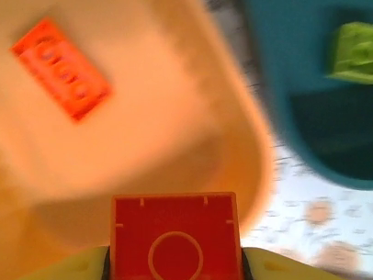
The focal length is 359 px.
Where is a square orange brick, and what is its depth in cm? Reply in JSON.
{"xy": [176, 258], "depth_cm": 8.2}
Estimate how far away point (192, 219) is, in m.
0.085
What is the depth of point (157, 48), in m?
0.237
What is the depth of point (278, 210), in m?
0.247
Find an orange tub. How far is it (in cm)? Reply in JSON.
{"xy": [240, 112], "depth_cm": 17.9}
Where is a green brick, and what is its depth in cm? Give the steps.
Location: (365, 52)
Edge pixels: (359, 82), (370, 24)
Span in the image = √((370 - 359)² + (82 - 24)²) = 59 px
Real span ≈ 3.6 cm
Depth = focal length · real span / span in the image = 359 · 3.6 / 59 = 21.9 cm
